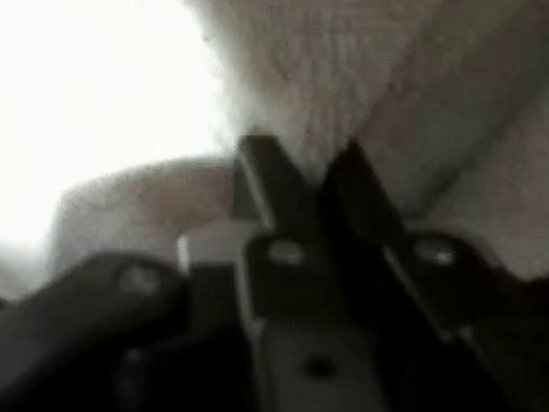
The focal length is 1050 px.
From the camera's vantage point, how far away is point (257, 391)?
0.10 meters

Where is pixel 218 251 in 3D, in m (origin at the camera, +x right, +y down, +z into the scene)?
(-0.007, 0.006, 0.135)

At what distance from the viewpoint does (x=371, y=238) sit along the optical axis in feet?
0.47

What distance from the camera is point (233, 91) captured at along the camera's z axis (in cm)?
16.2

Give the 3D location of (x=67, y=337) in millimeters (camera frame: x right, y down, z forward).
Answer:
(-22, 14, 109)

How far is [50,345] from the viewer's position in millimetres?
107

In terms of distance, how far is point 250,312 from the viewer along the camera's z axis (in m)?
0.11

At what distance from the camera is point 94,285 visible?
11.8cm

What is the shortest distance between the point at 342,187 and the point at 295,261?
0.03 meters

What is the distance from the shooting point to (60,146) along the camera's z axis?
177 mm

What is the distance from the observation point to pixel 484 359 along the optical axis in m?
0.11

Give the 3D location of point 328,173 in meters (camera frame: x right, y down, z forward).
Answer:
(0.008, -0.005, 0.163)

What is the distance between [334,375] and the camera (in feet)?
0.33
